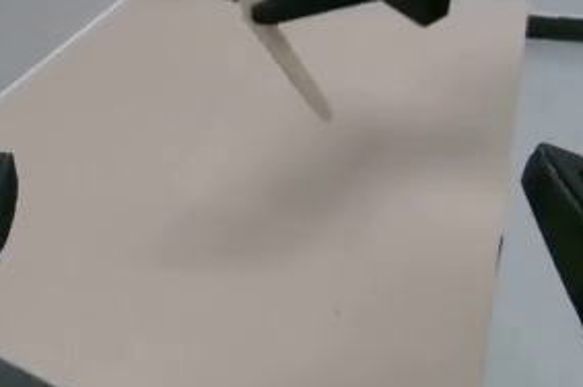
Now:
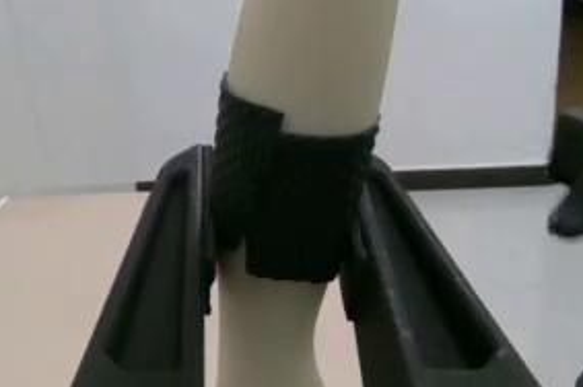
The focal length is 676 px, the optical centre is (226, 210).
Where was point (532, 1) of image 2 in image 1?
out of view
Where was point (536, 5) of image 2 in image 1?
out of view
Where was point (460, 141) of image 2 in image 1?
out of view
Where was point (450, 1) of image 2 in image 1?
out of view
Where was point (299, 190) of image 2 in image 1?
moved
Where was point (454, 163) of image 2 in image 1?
out of view
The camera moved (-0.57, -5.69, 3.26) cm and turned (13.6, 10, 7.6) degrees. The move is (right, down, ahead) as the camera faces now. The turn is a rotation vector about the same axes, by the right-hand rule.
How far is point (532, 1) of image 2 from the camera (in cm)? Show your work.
Match in image 1: out of view, so can't triangulate
Depth ≈ 216.3 cm
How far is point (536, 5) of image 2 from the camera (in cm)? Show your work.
Match in image 1: out of view, so can't triangulate
Depth ≈ 217.2 cm
